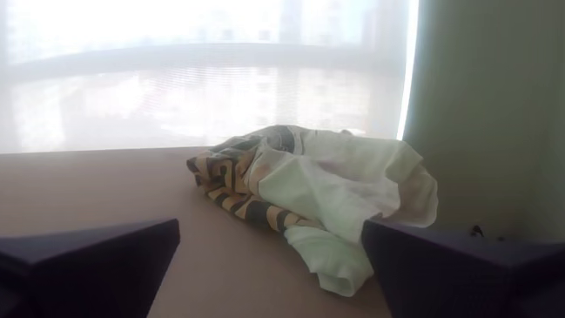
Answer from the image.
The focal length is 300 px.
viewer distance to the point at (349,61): 738 mm.
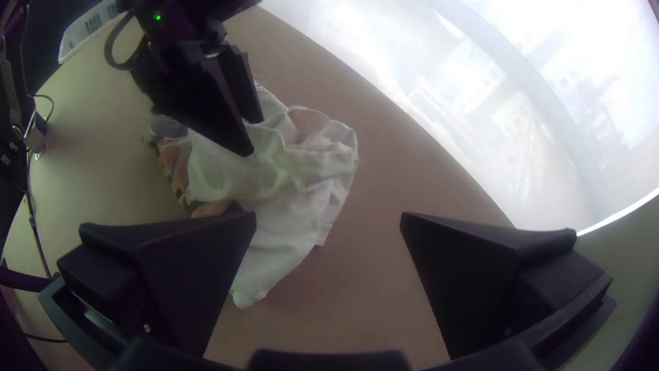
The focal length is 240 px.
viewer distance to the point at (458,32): 444 mm.
